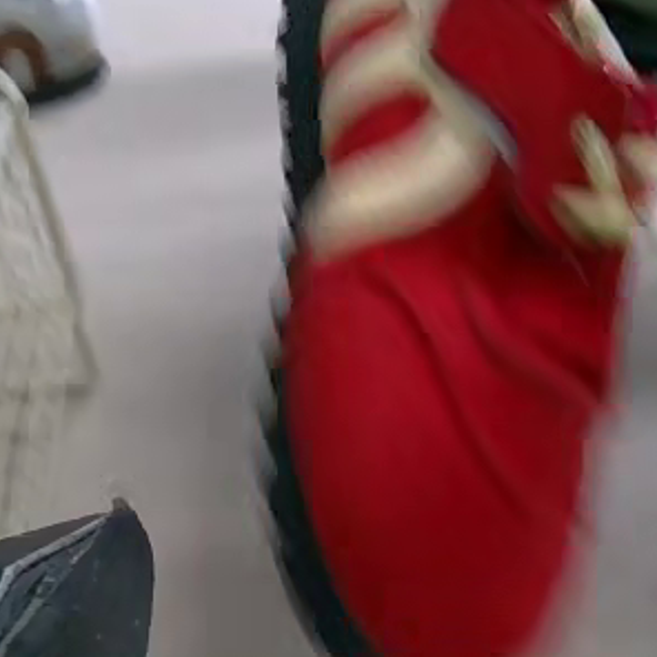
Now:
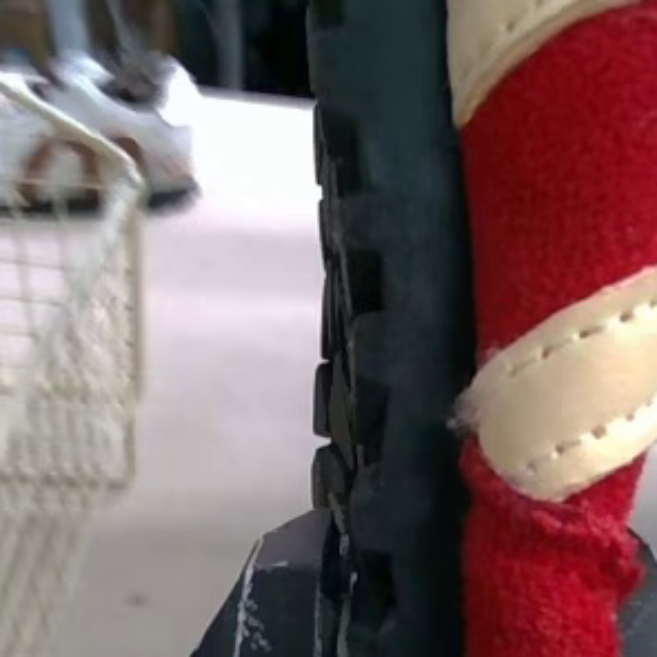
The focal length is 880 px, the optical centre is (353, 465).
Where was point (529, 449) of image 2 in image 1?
moved
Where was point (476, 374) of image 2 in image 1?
moved
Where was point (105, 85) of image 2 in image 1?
out of view
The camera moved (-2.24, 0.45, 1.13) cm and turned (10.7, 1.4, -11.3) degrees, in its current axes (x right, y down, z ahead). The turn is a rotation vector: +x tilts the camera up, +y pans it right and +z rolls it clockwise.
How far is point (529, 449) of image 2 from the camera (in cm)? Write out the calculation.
Match in image 1: it moved, so can't triangulate
Depth ≈ 6.2 cm
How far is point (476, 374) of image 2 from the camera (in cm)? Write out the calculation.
Match in image 1: it moved, so can't triangulate
Depth ≈ 6.5 cm
